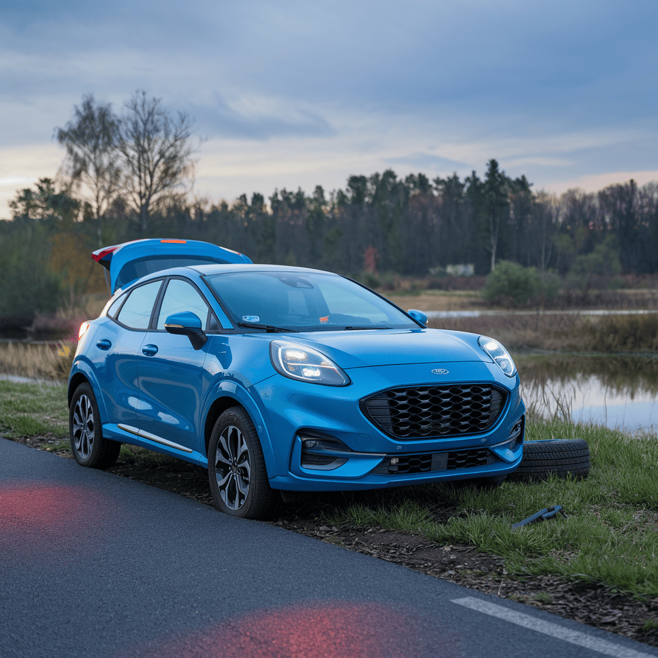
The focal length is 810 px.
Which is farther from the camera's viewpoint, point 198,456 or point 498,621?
point 198,456

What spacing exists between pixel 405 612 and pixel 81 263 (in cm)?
4823

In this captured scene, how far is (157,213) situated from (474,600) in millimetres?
43835

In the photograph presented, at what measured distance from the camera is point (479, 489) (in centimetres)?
589

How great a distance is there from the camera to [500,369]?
5.64m

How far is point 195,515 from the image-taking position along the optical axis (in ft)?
18.6

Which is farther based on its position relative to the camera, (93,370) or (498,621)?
(93,370)

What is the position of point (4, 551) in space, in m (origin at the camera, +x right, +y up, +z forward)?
(-1.94, -1.33, 4.86)

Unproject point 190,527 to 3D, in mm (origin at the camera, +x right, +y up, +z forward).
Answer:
(-908, -1304, 5340)

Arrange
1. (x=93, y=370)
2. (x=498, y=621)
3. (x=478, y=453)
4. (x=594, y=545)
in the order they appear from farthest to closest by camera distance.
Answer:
(x=93, y=370), (x=478, y=453), (x=594, y=545), (x=498, y=621)

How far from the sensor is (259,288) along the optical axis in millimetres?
6383

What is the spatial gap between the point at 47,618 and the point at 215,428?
80.5 inches

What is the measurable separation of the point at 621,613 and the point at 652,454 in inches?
147

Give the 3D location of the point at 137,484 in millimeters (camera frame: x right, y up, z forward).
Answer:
(-1588, -1295, 6766)

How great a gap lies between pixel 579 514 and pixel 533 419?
448cm

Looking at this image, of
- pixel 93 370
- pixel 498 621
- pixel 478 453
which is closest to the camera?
pixel 498 621

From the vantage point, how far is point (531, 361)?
24891 millimetres

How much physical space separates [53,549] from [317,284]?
291 cm

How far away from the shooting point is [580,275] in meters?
61.8

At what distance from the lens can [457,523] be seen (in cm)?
500

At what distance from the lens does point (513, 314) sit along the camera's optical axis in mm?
32281

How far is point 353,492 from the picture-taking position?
238 inches
